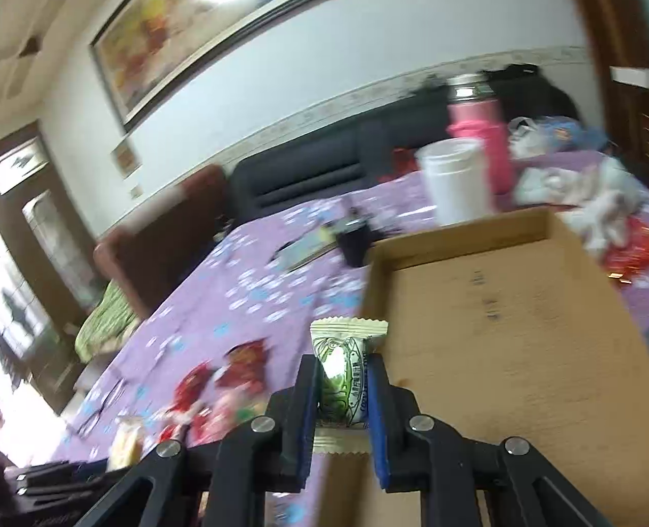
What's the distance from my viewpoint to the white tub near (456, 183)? 339 mm
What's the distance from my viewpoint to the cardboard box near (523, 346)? 206 mm
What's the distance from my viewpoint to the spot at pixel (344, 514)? 150 mm
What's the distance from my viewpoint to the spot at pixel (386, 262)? 348 mm
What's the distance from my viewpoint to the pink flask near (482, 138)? 374 mm
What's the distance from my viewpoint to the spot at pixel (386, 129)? 1335 mm
